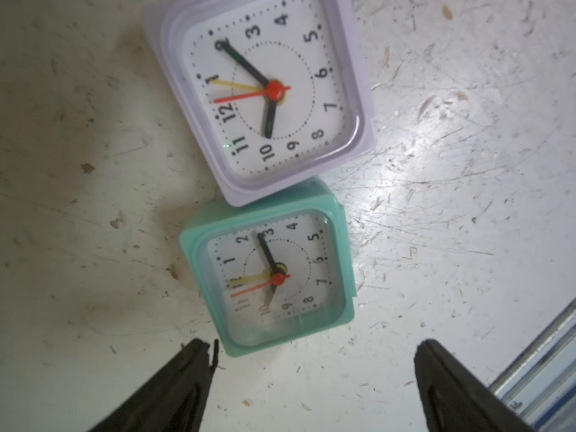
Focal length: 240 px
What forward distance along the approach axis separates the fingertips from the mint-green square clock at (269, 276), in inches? Roughly 0.6 in.
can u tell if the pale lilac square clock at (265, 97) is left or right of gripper Left.
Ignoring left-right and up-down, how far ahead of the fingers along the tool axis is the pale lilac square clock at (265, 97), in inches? Roughly 1.0 in.
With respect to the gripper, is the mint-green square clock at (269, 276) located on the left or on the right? Left.
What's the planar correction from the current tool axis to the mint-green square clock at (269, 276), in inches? 0.7 in to the left, then 0.9 in up.
